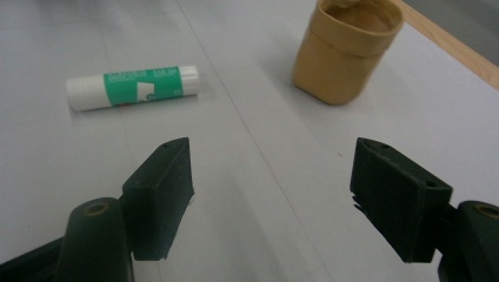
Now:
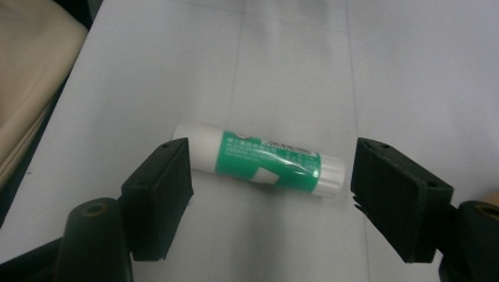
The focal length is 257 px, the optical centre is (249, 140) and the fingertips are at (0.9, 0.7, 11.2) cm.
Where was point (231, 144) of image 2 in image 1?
[111, 75]
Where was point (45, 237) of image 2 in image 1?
out of view
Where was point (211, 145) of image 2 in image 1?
[97, 84]
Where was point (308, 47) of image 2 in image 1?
[156, 25]
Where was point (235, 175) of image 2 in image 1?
[125, 99]
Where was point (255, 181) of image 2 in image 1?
[140, 99]
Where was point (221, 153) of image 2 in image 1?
[106, 83]
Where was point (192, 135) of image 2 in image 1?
[80, 83]
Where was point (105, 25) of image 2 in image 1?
out of view
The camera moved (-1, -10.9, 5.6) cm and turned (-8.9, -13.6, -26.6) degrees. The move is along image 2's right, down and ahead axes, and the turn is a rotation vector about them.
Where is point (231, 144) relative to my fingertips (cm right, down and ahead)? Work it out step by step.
Match in image 1: (111, 75)
Lens distortion: small
Without the rotation = (111, 75) rotated by (8.9, 13.6, 26.6) degrees = (224, -3)
Disparity in y = -3 − 144 = -147 px
Pixels from centre = -3 − 140 = -143 px
Depth = (focal length × move down − pixels from centre × move ahead) ÷ disparity = (257 × (-10.9) − (-143) × 5.6) ÷ (-147) = (-2801.3 − (-800.8)) ÷ (-147) = -2000.5 ÷ (-147) = 13.6 cm
Right of the camera = (x − centre x) × depth ÷ focal length = (231 − 249) × 13.6 ÷ 257 = -1.0 cm
Down from the camera = (y − centre y) × depth ÷ focal length = (144 − 140) × 13.6 ÷ 257 = 0.2 cm
From the fingertips = (right, down, depth) − fingertips = (-1.0, 0.2, 13.6) − (0.9, 0.7, 11.2) = (-1.9, -0.5, 2.4) cm
If I closed now, would that point be between the fingertips? no
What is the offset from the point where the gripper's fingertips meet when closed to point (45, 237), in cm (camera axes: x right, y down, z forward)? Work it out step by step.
Match in image 1: out of view, so can't triangulate
Estimated depth ≈ 13.2 cm
Right of the camera ≈ -10.6 cm
Down from the camera ≈ 5.1 cm
From the fingertips = (right, down, depth) − fingertips = (-10.6, 5.1, 13.2) − (0.9, 0.7, 11.2) = (-11.5, 4.4, 2.0) cm
If I closed now, would that point be between the fingertips? no
